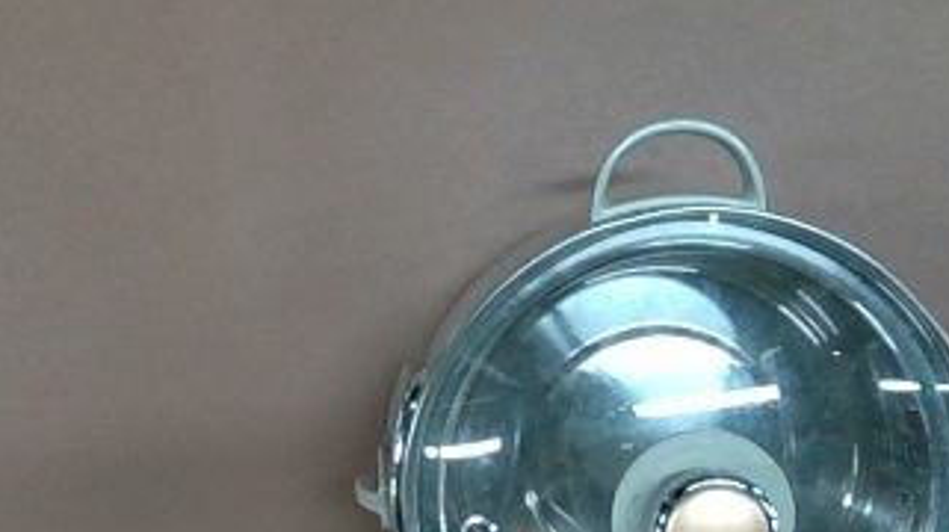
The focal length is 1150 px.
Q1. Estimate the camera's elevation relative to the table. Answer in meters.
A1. Approx. 0.597 m.

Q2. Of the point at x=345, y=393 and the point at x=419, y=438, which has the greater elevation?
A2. The point at x=419, y=438.

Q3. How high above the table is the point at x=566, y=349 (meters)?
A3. Approx. 0.030 m.

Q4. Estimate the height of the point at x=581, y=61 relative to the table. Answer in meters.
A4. Approx. 0.000 m.

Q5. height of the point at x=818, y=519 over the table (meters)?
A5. Approx. 0.054 m.

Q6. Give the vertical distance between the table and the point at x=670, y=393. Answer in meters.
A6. Approx. 0.026 m.

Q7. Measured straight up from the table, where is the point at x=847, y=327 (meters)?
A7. Approx. 0.093 m.

